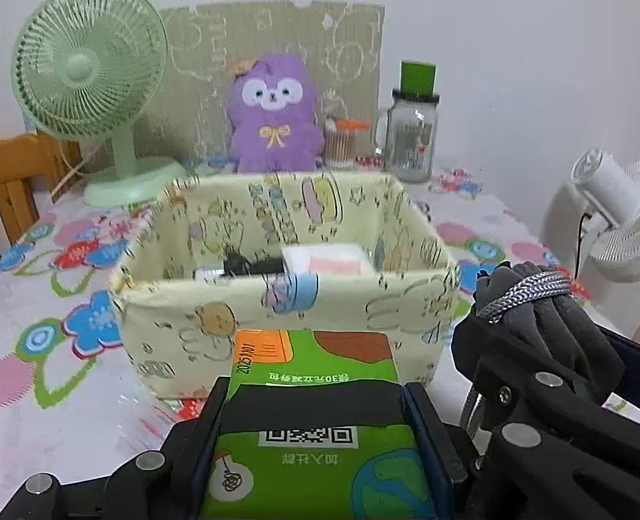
Pick the farther one: the spot at pixel x=417, y=259 or the spot at pixel x=220, y=386.
=> Between the spot at pixel x=417, y=259 and the spot at pixel x=220, y=386, the greater distance from the camera belongs to the spot at pixel x=417, y=259.
By what amount is the spot at pixel x=497, y=93 deeper than the spot at pixel x=241, y=9?
=> Subtracting the depth of the spot at pixel x=241, y=9 from that of the spot at pixel x=497, y=93 gives 0.112 m.
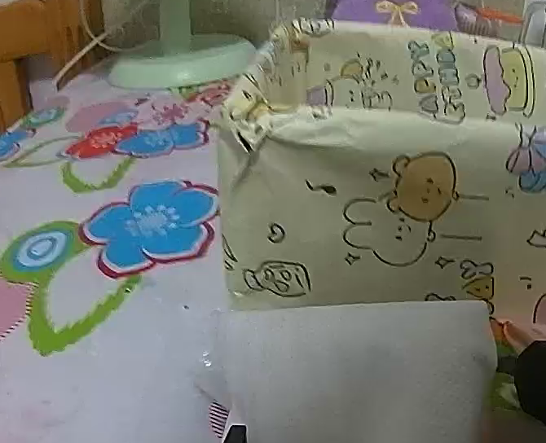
Pick the farther one: the spot at pixel x=24, y=144 or the spot at pixel x=438, y=12.
=> Between the spot at pixel x=24, y=144 and the spot at pixel x=438, y=12, the greater distance from the camera belongs to the spot at pixel x=438, y=12.
By what amount is the spot at pixel x=227, y=182 deeper than the spot at pixel x=405, y=420?
=> Subtracting the depth of the spot at pixel x=405, y=420 from that of the spot at pixel x=227, y=182 gives 0.062 m.
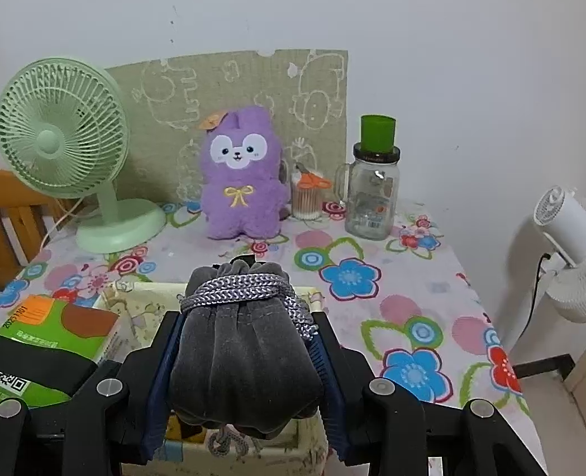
Pick the farther one: the spot at pixel x=429, y=143 or the spot at pixel x=146, y=401.
=> Between the spot at pixel x=429, y=143 and the spot at pixel x=146, y=401, the greater distance from the camera belongs to the spot at pixel x=429, y=143.
